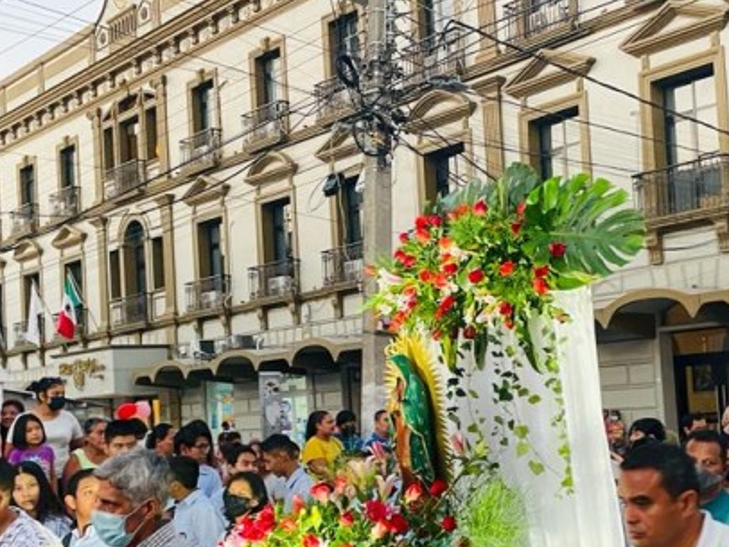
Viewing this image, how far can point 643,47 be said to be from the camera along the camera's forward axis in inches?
731

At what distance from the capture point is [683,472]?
2.88 meters

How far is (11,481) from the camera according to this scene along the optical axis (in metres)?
4.17

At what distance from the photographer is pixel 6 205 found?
36.9 m

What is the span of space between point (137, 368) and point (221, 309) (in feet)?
11.1

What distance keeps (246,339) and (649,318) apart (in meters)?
11.1

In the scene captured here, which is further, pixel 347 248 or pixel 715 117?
pixel 347 248

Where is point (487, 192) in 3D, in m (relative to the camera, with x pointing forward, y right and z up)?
(5.68, 0.63, 0.41)

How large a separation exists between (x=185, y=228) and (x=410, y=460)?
23940 mm

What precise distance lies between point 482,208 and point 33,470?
2.98 m

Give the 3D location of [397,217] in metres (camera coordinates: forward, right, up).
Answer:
(23.84, 0.73, 1.18)

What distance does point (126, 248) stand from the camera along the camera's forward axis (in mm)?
31270

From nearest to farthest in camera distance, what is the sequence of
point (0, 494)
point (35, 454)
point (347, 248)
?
point (0, 494), point (35, 454), point (347, 248)

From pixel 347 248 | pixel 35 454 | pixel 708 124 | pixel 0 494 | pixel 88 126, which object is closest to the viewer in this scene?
pixel 0 494

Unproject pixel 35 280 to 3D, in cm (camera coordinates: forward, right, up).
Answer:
(3577, -1041, -27)

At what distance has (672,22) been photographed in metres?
18.4

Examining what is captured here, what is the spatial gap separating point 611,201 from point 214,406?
23.3m

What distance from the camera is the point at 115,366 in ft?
95.3

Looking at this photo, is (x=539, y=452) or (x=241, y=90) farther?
(x=241, y=90)

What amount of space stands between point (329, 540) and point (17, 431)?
202 inches

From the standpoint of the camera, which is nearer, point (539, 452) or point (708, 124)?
point (539, 452)

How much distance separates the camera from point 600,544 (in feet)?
17.2

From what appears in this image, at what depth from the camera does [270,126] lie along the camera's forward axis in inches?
1035
